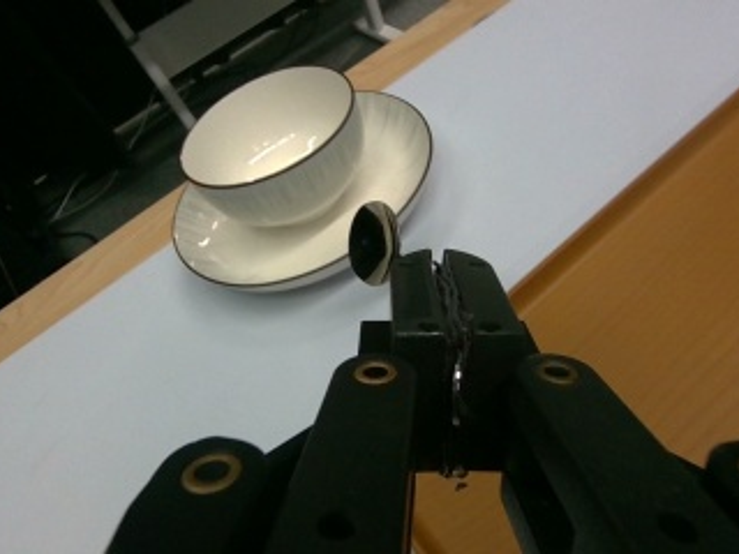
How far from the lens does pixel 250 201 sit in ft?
0.924

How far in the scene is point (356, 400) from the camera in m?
0.069

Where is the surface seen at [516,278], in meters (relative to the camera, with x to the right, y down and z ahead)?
(0.079, 0.001, 0.267)

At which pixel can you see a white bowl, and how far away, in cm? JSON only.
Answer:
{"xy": [269, 144], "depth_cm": 35.2}

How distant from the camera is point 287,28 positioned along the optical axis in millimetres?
2112

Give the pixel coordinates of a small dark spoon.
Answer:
(375, 243)

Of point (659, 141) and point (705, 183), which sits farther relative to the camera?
point (659, 141)

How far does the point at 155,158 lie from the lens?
6.021ft

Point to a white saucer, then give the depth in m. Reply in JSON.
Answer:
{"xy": [234, 248], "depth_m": 0.333}

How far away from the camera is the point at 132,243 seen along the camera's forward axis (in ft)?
1.433

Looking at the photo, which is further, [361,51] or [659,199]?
[361,51]

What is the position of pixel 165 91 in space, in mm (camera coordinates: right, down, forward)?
(-644, -588, 1607)

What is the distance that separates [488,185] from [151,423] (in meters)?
0.245

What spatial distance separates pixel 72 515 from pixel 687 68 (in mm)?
456

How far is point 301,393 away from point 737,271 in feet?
0.728

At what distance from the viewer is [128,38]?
148.0 cm

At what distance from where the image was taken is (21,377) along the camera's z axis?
0.346m

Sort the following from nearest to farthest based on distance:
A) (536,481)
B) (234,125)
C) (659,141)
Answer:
(536,481), (659,141), (234,125)

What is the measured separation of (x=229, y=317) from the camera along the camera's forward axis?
0.318 meters

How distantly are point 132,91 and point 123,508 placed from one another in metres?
2.004
